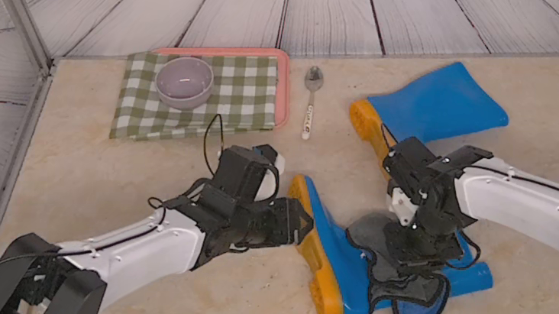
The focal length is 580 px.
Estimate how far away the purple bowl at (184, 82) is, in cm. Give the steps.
Endpoints: (155, 78), (213, 87)
True size ≈ 11.8 cm
Apparent size = √((213 − 155)² + (87 − 78)²) = 59 px
Distance from the camera = focal length × true size ÷ apparent size = 580 × 11.8 ÷ 59 = 116.0 cm
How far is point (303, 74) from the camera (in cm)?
119.9
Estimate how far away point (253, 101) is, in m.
1.16
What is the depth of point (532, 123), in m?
1.12
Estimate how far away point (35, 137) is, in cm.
111.3
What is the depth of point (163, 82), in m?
1.13
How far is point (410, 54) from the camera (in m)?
1.27
